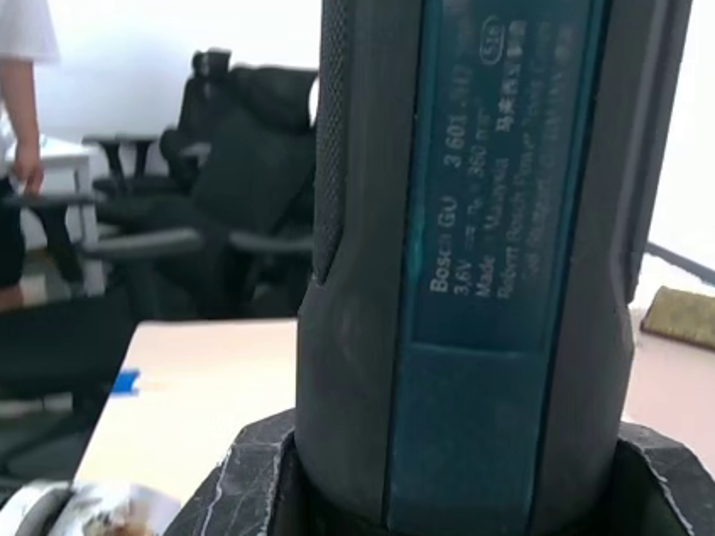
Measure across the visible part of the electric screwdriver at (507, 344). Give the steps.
Physical size ~ 3.4 cm
Edge pixels: (300, 330), (631, 353)
Size in the image = sqrt((631 - 300)**2 + (353 - 330)**2) = 332 px
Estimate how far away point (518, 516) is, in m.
0.068
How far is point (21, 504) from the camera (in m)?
0.225
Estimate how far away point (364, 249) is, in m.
0.062
